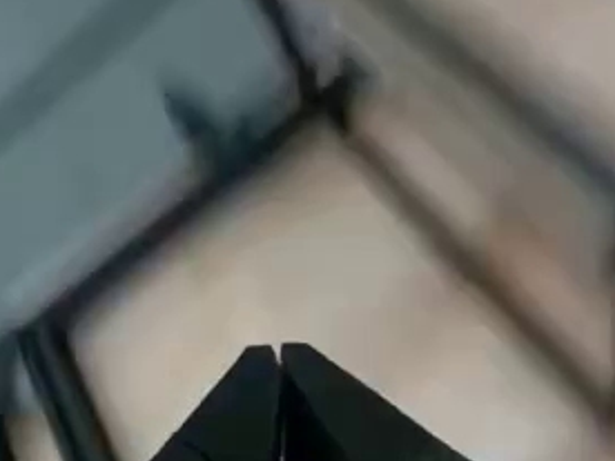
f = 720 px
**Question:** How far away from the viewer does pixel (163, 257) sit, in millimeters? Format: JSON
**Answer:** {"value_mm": 393}

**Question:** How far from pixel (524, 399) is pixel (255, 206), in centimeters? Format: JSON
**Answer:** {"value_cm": 16.6}

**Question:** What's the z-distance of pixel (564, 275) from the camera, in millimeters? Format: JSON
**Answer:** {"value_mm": 318}

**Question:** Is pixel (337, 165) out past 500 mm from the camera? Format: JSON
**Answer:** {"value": false}

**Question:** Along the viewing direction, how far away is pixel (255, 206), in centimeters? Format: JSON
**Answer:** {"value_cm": 38.9}

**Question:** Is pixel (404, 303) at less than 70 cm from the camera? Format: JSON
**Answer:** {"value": true}

